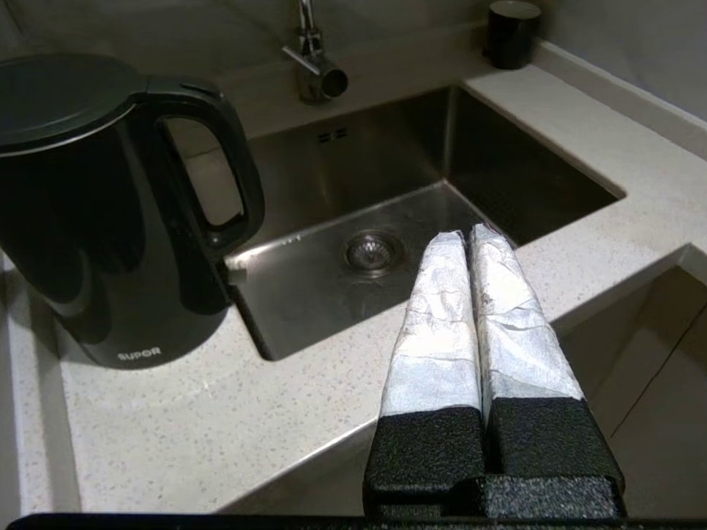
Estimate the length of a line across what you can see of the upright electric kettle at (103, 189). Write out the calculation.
Actual size ≈ 18.4 cm
Opposite edges: (13, 262), (221, 94)
Size in the image = √((221 - 13)² + (262 - 94)²) = 267 px
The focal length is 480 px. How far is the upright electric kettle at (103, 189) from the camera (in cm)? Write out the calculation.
Distance = focal length · actual size / size in the image = 480 · 18.4 / 267 = 33.1 cm
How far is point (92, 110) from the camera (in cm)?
29.1
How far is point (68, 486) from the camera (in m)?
0.344
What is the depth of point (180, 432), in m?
0.390
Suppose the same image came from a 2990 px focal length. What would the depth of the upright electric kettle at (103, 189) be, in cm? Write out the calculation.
Distance = focal length · actual size / size in the image = 2990 · 18.4 / 267 = 206.1 cm
